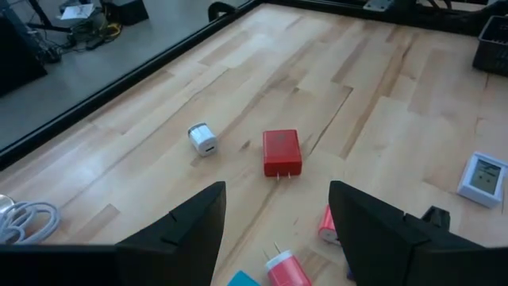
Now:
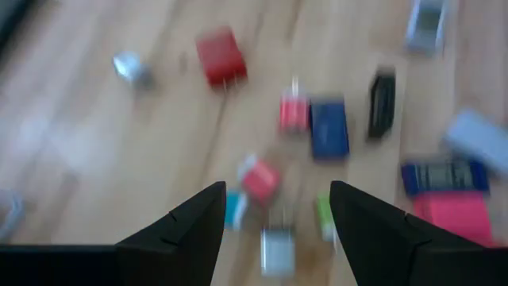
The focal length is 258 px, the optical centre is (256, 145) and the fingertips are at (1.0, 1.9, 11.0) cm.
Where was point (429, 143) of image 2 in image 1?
out of view
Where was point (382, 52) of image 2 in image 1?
[434, 192]
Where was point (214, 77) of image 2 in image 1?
[271, 166]
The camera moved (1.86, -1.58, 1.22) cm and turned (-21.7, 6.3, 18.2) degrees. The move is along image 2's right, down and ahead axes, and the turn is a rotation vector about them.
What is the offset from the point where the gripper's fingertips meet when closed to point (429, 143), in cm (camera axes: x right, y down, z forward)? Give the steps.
In image 1: out of view, so can't triangulate
Estimated depth ≈ 24.5 cm
Right of the camera ≈ 16.6 cm
Down from the camera ≈ -0.2 cm
Offset = (right, down, depth) − fingertips = (16.6, -0.2, 24.5) − (1.0, 1.9, 11.0) = (15.6, -2.1, 13.5) cm
Between the fingers? no
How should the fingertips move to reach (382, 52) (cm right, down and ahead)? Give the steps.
In image 1: (434, 192)
Lens distortion: small, but the parallax is too slight for a reliable depth
Estimated depth ≈ 28.1 cm
Right of the camera ≈ 13.9 cm
Down from the camera ≈ -10.2 cm
Offset = (right, down, depth) − fingertips = (13.9, -10.2, 28.1) − (1.0, 1.9, 11.0) = (12.9, -12.1, 17.1) cm
Between the fingers? no
